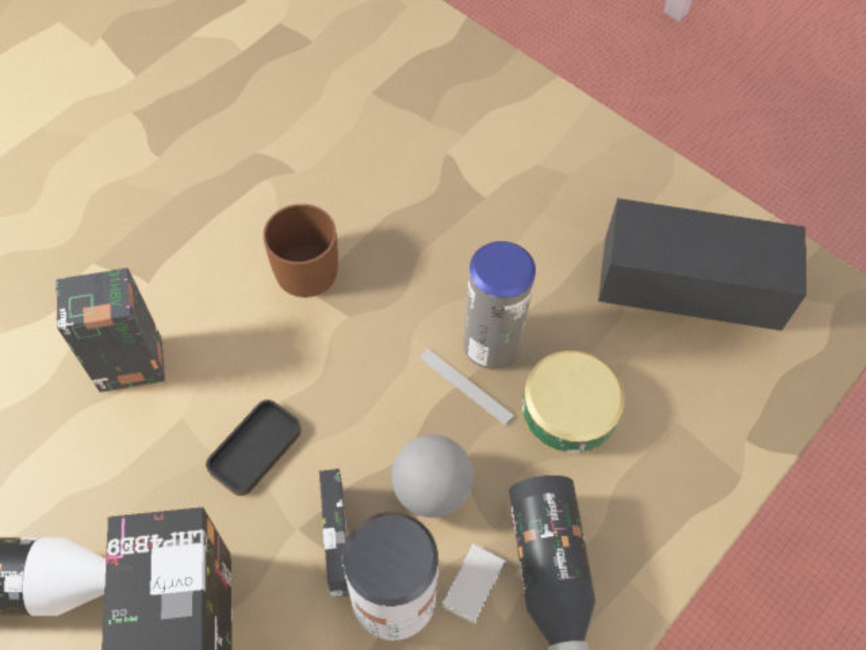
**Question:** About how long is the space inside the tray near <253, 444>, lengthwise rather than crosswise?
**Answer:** 0.077 m

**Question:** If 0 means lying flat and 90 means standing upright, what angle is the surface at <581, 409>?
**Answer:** 0°

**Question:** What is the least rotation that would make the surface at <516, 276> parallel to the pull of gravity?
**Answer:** 90°

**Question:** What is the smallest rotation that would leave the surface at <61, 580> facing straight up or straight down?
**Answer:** 33°

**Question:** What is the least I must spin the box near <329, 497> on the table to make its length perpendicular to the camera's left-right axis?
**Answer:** 9°

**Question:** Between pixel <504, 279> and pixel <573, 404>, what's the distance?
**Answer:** 0.133 m

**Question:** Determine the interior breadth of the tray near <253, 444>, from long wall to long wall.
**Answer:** 0.040 m

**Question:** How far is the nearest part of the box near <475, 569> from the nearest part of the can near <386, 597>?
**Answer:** 0.005 m

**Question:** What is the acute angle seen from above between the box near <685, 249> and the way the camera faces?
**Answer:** 82°

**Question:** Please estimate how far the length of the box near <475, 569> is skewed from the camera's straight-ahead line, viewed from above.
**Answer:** 26°

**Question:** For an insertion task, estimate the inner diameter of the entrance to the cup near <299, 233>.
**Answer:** 0.061 m

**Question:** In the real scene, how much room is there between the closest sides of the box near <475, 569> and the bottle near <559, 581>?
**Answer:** 0.013 m

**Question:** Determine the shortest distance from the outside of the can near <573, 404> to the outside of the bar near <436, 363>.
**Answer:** 0.008 m

